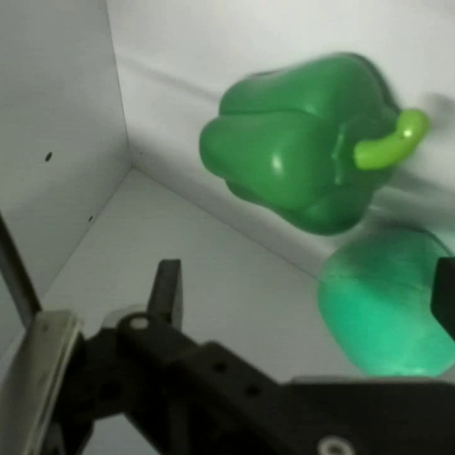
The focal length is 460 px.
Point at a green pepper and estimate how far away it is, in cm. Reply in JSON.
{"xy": [306, 139], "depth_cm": 12.0}
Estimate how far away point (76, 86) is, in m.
0.193
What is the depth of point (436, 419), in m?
0.086
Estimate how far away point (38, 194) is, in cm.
21.9
